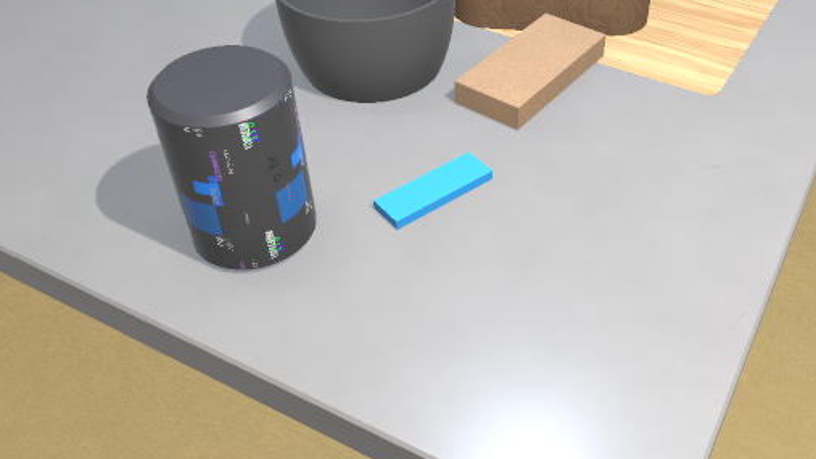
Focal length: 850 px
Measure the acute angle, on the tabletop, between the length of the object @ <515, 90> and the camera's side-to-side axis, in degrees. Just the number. 50
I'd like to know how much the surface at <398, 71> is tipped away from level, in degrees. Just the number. 79
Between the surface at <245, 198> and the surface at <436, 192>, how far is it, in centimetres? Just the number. 12.6
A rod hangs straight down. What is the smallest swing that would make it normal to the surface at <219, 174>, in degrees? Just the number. 90
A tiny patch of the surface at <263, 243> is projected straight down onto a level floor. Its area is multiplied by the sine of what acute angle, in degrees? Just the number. 0
